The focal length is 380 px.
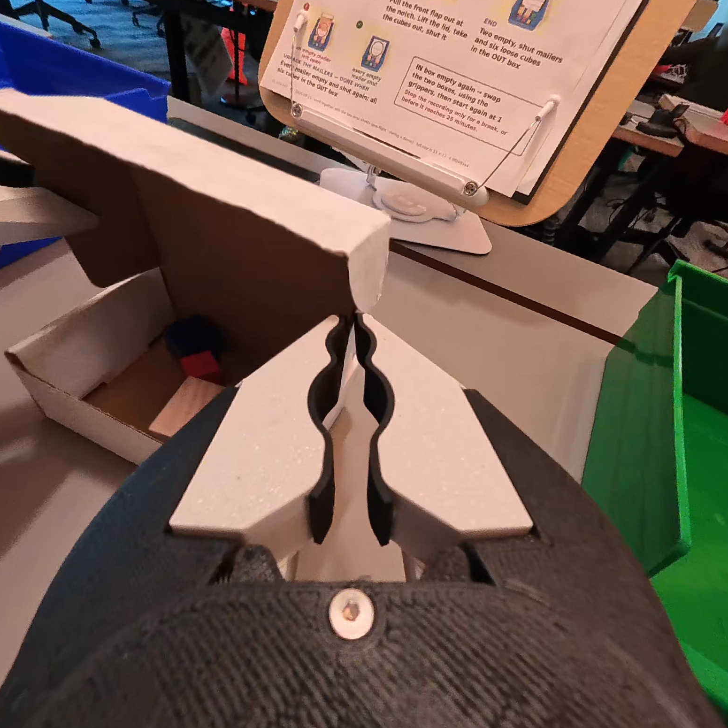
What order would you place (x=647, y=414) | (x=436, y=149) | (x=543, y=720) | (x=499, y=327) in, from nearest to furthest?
(x=543, y=720) < (x=647, y=414) < (x=436, y=149) < (x=499, y=327)

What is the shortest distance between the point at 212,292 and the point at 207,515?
19.0cm

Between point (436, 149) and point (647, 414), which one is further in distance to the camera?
point (436, 149)

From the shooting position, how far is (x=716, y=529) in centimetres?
27.8

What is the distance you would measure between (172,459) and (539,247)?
21.85 inches

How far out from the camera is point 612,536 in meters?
0.066

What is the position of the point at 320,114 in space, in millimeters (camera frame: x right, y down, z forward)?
(-43, -244, 355)

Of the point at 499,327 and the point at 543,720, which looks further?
the point at 499,327

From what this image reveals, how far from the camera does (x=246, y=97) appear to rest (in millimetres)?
2803

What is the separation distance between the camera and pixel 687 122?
124.7 cm

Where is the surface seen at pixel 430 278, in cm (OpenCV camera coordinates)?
(7.1, -9.6, 41.2)

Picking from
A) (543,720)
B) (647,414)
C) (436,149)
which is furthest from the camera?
(436,149)

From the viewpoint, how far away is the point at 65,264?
0.302m

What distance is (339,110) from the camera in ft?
1.181

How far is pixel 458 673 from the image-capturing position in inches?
1.84

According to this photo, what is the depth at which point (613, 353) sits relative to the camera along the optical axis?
0.373 m

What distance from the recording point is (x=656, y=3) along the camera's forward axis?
0.907 feet

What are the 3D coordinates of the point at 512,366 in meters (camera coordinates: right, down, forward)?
(0.132, 0.000, 0.346)

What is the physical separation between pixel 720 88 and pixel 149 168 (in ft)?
8.207

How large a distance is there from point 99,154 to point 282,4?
1.144 ft

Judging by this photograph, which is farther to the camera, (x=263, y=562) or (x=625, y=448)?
(x=625, y=448)

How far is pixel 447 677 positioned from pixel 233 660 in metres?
0.025

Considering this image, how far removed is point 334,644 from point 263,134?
0.676 m
